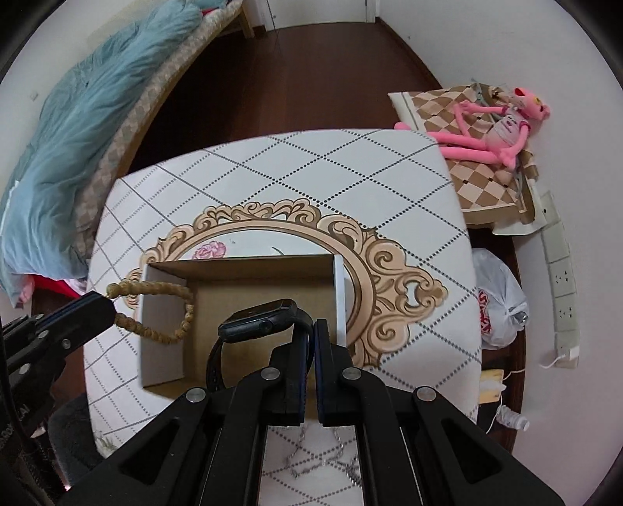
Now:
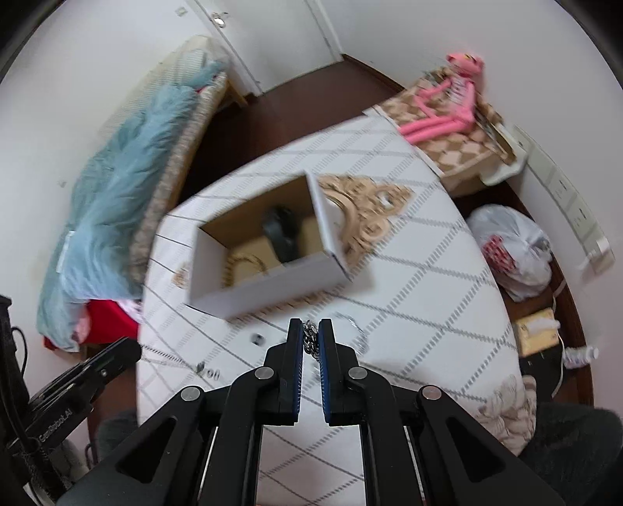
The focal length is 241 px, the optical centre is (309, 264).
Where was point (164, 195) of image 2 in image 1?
[127, 138]
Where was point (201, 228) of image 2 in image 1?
[153, 264]
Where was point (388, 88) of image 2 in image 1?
[415, 69]
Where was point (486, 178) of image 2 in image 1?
[497, 228]
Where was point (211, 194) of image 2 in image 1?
[178, 172]
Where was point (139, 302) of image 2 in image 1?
[84, 281]
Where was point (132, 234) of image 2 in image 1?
[79, 192]
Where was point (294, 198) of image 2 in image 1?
[297, 267]
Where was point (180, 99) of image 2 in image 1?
[180, 18]
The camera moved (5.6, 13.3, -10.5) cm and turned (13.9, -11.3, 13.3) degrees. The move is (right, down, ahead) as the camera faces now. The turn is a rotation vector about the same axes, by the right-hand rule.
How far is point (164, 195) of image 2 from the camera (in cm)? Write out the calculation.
Same point in image 1: (127, 138)
Lens distortion: too large to triangulate
Estimated depth ~ 68.9 cm
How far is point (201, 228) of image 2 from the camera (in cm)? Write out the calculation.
Same point in image 1: (153, 264)
Lens distortion: too large to triangulate
Estimated depth ~ 31.6 cm
